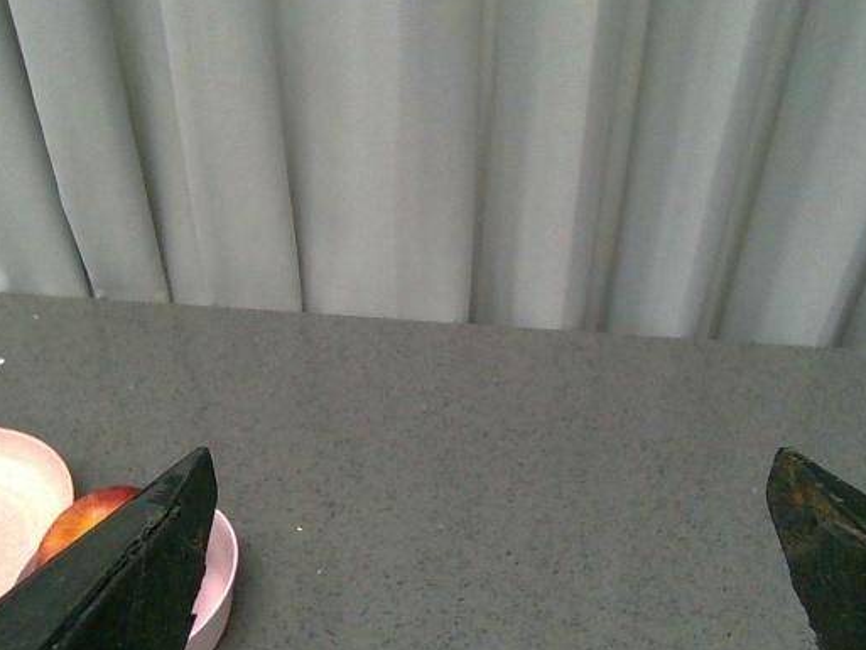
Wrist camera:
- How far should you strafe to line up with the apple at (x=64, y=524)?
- Left 19.7 cm
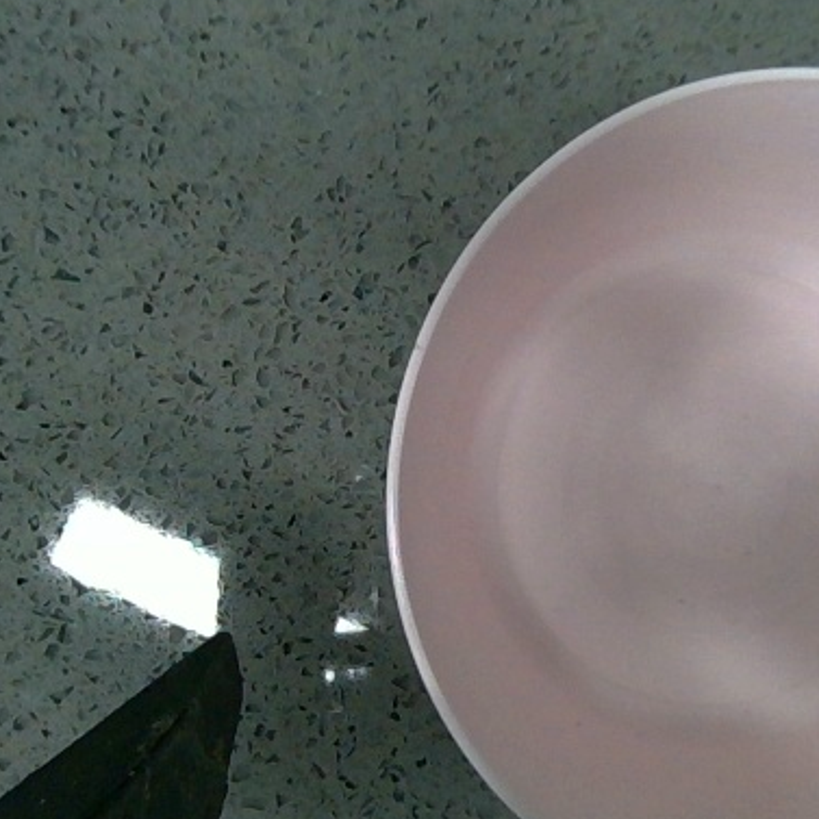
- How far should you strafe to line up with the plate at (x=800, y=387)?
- Right 4.7 cm
